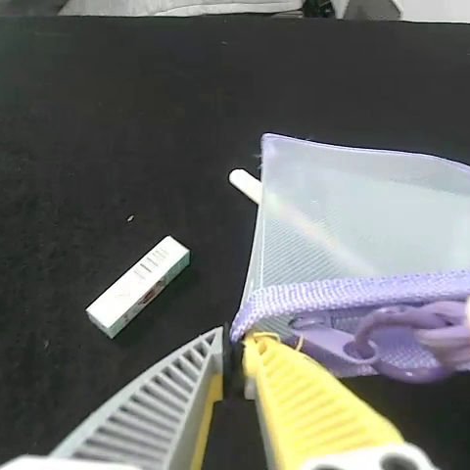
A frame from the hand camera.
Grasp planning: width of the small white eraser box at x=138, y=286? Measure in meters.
0.021 meters
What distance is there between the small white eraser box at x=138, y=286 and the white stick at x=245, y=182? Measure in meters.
0.099 meters
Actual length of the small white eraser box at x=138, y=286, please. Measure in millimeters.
59 millimeters
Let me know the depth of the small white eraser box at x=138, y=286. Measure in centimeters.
22.6 centimeters
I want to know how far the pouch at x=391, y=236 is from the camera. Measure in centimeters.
25.3 centimeters
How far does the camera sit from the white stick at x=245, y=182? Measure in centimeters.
28.4 centimeters
